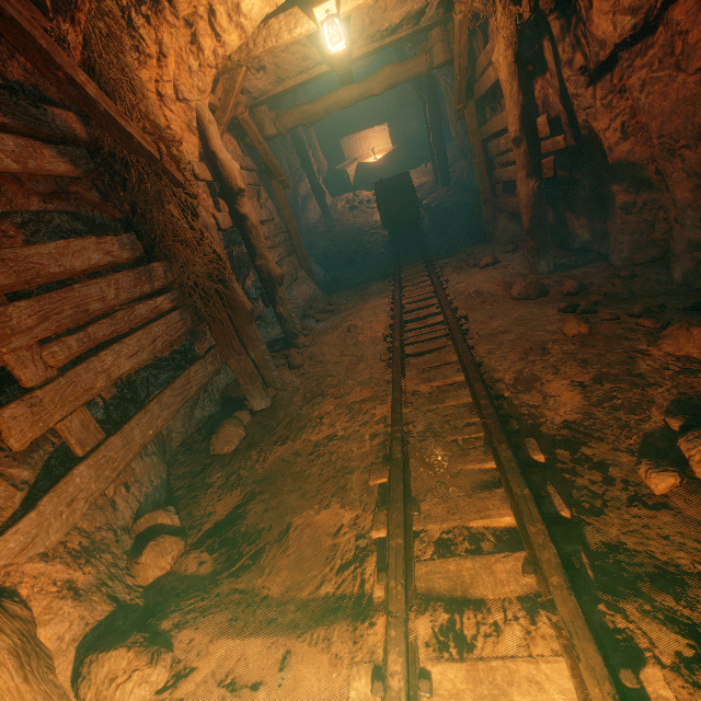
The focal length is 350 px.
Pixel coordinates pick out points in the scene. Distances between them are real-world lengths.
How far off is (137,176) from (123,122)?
522mm

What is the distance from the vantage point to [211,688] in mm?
1646

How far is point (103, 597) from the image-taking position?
1.98m

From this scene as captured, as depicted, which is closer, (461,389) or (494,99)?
(461,389)

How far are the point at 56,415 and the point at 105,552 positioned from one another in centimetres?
95

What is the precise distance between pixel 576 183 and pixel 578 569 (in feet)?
18.8

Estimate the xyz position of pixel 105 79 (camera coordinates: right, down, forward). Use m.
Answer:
(-2.13, -2.36, 3.05)

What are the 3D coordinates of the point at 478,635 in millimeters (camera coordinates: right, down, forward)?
(545, 1220, 1498)

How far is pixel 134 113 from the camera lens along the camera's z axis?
3.23m

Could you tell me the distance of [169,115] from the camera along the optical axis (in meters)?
4.12

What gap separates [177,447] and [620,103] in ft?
20.1

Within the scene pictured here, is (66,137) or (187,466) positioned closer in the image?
(66,137)

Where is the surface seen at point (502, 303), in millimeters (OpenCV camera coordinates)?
(2090, -641, 4828)

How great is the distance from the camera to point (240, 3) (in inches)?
169

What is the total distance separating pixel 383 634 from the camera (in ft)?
5.27

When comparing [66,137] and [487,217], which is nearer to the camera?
[66,137]

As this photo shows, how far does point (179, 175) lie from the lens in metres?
3.54

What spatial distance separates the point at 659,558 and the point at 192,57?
648 cm

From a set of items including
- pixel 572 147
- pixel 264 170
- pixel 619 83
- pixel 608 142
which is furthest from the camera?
pixel 264 170

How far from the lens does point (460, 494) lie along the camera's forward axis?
85.6 inches

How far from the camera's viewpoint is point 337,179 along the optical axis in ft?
48.2

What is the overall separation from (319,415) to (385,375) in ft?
2.79

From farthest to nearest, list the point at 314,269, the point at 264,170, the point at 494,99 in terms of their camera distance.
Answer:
the point at 314,269
the point at 264,170
the point at 494,99
